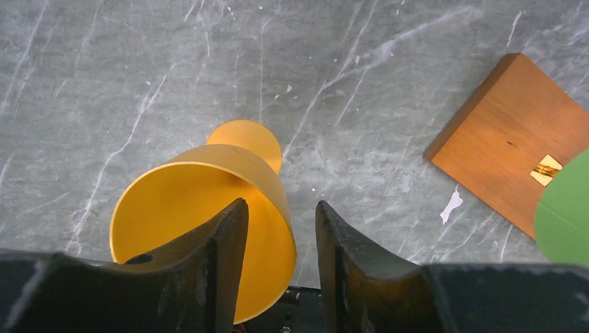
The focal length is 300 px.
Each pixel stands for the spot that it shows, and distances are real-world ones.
> Can you measure the point at <367, 137> to the point at <331, 239>?
21.4 cm
> I want to know how far the point at <537, 223> is from the point at <137, 143>.
30.5 cm
> What's the distance to the point at <153, 96> from the camera position?
27.0 cm
> Which is closer to the camera if you compare the point at <137, 143> and the point at <331, 239>?
the point at <331, 239>
> From this vantage point, how far off is the point at <367, 137>?
29.3 cm
